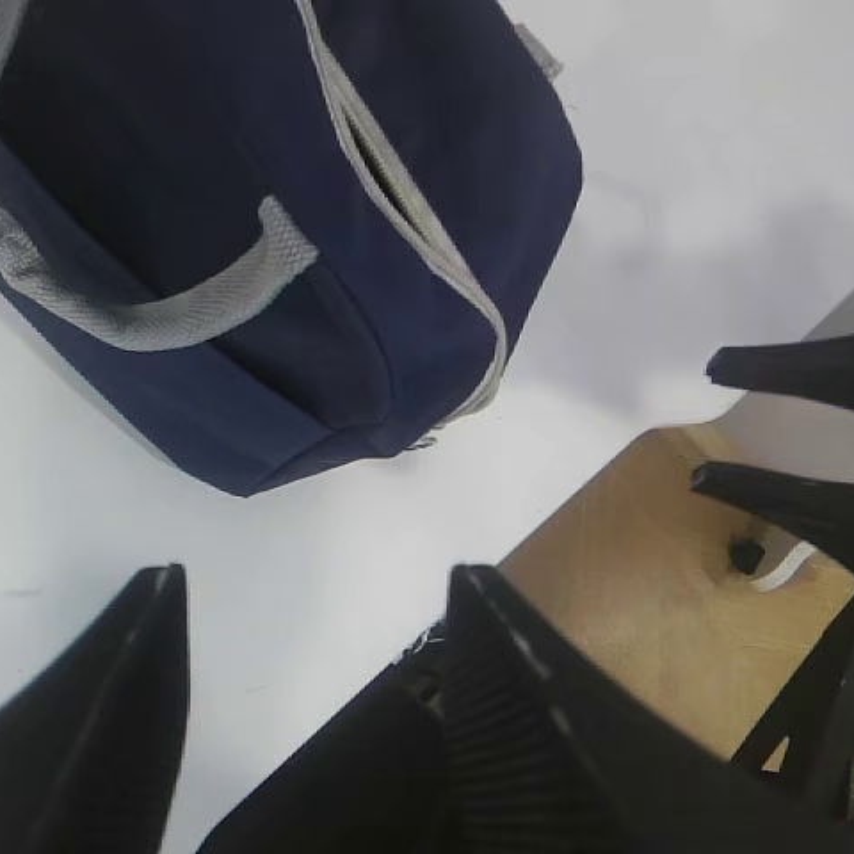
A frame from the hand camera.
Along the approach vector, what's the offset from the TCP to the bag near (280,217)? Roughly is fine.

Still 0.12 m.

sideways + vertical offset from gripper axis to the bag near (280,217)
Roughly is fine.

Shift 0.01 m to the left and 0.04 m up.

